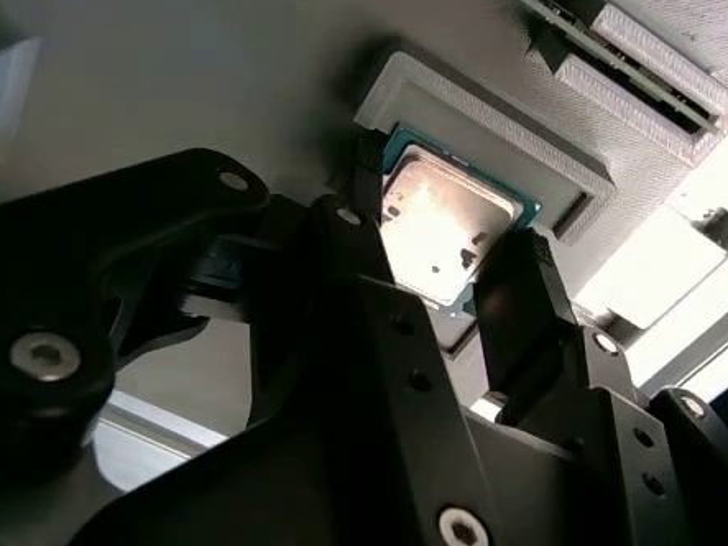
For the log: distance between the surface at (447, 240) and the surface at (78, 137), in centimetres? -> 9.1 centimetres
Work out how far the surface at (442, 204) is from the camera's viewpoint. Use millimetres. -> 146 millimetres
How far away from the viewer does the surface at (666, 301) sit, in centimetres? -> 17.8 centimetres
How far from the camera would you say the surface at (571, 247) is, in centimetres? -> 16.0 centimetres
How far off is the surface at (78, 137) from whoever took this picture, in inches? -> 6.2 inches
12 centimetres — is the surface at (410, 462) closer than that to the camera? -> yes
